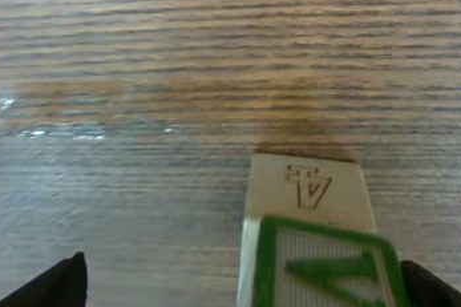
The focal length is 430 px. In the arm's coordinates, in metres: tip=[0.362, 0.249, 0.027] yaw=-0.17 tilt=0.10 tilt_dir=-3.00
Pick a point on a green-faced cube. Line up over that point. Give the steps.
Green-faced cube: at (330, 302)
Spot straight below the gripper: (251, 183)
Gap right in the picture ≈ 0.019 m
Gap up in the picture ≈ 0.010 m (as if seen from straight overhead; perspective puts the point's pixel below the landing spot)
Picture right, in the arm's axes = (cos(yaw), sin(yaw)) = (cos(-0.17), sin(-0.17)) = (0.986, -0.169)
Picture up, in the arm's axes = (-sin(yaw), cos(yaw)) = (0.169, 0.986)
Move = gap right × picture right + gap up × picture up = 0.019 × (0.986, -0.169) + 0.010 × (0.169, 0.986) = (0.020, 0.007) m
New position = tip + move = (0.362, 0.249) + (0.020, 0.007) = (0.382, 0.256) m
Distance to move = √(0.020² + 0.007²) = 0.021 m
Lined up to begin with (within 0.02 m)? 0.021 ≥ 0.02, so no
